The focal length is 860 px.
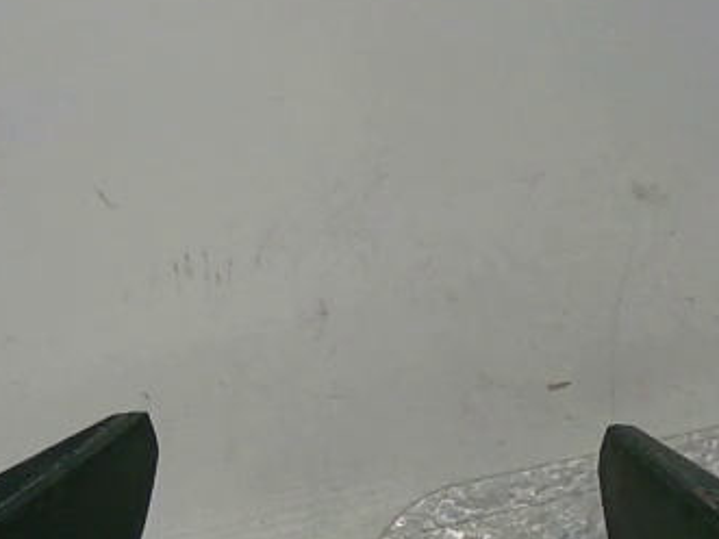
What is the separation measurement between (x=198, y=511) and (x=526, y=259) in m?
0.211

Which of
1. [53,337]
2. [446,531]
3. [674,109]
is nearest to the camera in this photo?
[446,531]

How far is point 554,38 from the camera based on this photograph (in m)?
0.527

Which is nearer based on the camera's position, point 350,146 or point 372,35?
point 350,146

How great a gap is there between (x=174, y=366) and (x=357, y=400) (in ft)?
0.298

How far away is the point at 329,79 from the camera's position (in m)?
0.506

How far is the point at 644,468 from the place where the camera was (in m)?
0.118

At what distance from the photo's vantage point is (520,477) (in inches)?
15.63

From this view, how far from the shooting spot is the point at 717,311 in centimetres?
44.3

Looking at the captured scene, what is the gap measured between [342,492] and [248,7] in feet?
0.980

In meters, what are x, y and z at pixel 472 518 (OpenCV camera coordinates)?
(0.053, 0.115, 0.386)

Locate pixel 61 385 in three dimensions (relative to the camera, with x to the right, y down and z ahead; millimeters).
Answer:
(-143, 56, 414)

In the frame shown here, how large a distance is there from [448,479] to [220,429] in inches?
4.37

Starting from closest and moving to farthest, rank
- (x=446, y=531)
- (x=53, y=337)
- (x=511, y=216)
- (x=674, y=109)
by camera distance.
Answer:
(x=446, y=531), (x=53, y=337), (x=511, y=216), (x=674, y=109)

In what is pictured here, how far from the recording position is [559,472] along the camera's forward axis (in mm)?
399

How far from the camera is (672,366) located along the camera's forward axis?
0.427 m

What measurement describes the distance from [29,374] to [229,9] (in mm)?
248

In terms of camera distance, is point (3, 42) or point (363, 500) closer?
point (363, 500)

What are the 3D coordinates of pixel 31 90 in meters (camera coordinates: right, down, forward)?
(-0.183, -0.099, 0.495)

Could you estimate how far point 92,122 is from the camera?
0.486 metres

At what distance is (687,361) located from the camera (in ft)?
1.407

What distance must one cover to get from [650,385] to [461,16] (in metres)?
0.254

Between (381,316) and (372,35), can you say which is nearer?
(381,316)
